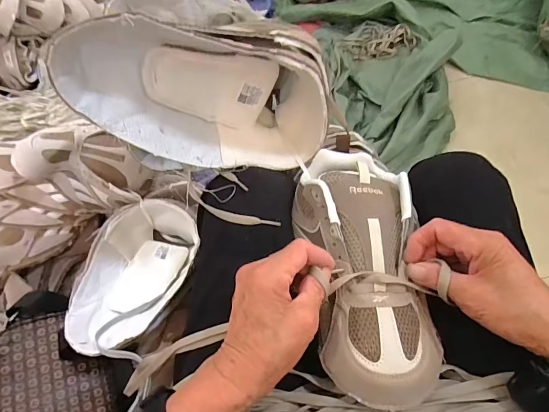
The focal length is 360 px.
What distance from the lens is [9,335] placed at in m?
0.55

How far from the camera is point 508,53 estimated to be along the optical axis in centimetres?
115.2

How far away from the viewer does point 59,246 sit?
0.66 meters

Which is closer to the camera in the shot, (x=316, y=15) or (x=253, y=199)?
(x=253, y=199)

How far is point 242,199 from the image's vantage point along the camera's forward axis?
1.230ft

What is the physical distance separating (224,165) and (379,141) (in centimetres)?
61.7

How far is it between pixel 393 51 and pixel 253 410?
1.07 metres

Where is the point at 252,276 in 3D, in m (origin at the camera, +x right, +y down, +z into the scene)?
(-0.016, 0.052, 0.268)

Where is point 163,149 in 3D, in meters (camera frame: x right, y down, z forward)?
(-0.110, -0.056, 0.365)

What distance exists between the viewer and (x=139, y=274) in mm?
578

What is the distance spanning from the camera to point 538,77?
1133 mm

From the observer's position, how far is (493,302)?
0.844 feet

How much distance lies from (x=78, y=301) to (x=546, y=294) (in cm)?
54.5

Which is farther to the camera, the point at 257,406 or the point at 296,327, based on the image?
the point at 257,406

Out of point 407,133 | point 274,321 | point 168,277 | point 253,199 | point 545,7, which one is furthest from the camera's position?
point 545,7

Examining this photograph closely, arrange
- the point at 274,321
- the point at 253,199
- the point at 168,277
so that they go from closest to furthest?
the point at 274,321, the point at 253,199, the point at 168,277

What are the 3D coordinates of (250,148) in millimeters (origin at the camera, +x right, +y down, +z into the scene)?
(-26, -63, 401)

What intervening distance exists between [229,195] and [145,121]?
0.11 metres

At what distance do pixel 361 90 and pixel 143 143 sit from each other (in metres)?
0.81

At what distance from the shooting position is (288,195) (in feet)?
1.32

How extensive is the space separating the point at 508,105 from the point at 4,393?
136.9 centimetres

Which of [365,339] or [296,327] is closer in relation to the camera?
[296,327]

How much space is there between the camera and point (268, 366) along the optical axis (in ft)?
0.82
